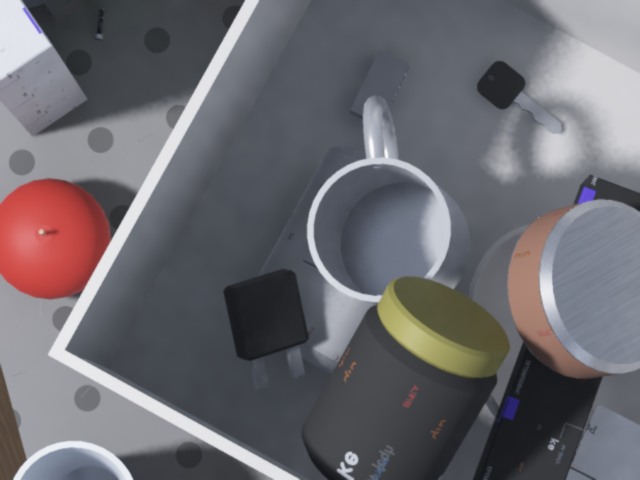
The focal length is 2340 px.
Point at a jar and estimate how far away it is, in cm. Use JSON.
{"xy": [406, 385], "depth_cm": 108.7}
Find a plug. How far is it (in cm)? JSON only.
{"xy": [267, 321], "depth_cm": 120.3}
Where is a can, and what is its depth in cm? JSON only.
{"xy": [579, 289], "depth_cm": 111.6}
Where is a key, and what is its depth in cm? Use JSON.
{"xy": [512, 93], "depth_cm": 131.2}
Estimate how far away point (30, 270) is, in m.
1.25
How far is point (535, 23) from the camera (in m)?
1.32
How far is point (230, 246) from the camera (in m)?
1.31
